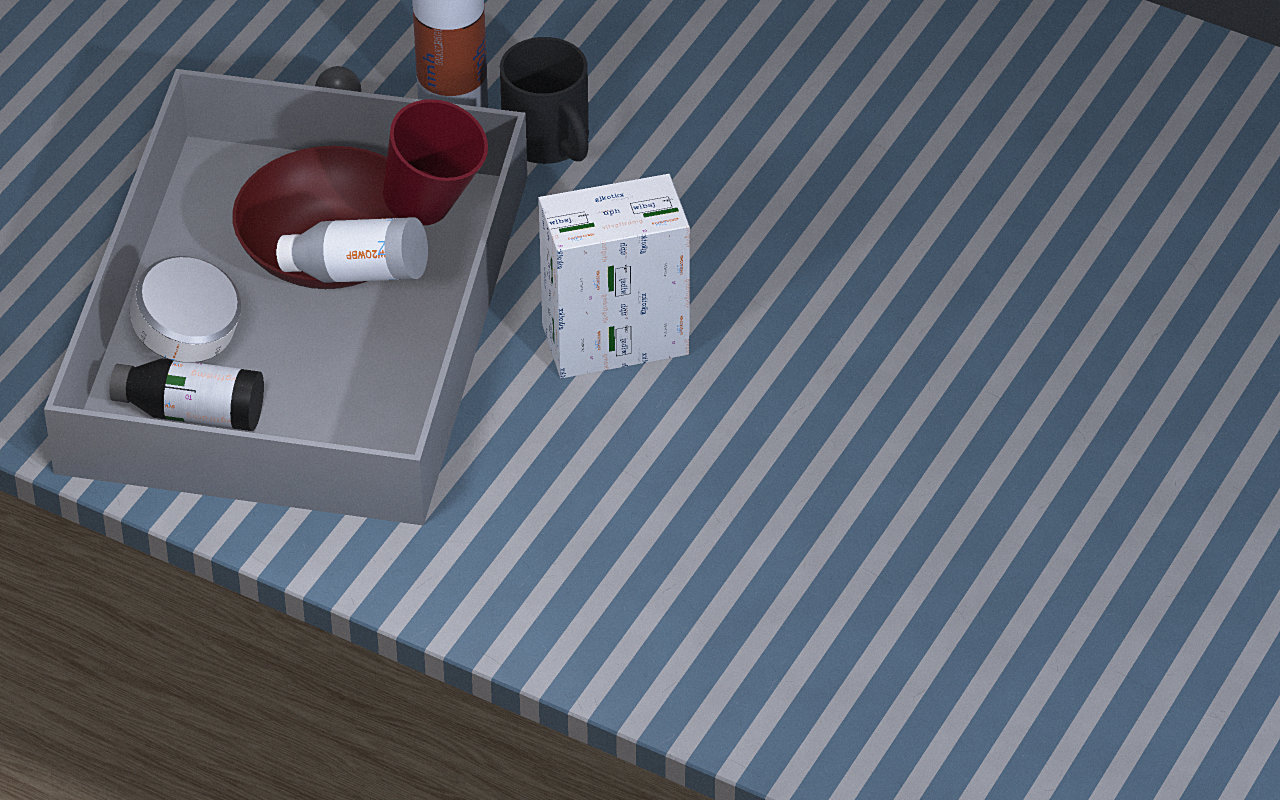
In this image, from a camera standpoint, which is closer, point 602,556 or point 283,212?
point 602,556

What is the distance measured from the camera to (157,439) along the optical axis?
3.42 m

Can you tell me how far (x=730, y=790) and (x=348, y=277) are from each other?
0.56 m

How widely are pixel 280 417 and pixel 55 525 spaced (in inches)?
40.19

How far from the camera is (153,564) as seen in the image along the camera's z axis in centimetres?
444.0

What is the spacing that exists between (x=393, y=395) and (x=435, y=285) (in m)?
0.13

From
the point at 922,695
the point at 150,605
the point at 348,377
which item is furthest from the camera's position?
the point at 150,605

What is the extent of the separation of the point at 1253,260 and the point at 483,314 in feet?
2.10

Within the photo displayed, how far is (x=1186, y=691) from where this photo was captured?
3.31 metres

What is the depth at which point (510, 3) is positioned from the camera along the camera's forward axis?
3.86m

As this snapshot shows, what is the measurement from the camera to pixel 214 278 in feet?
11.50

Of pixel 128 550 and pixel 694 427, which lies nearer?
pixel 694 427

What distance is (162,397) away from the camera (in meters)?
3.48

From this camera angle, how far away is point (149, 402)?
3.48 metres

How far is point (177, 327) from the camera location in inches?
136.56

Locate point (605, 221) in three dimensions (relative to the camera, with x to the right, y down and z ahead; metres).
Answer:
(-0.027, -0.141, 3.458)

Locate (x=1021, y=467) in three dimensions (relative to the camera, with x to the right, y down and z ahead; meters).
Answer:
(0.302, 0.053, 3.474)
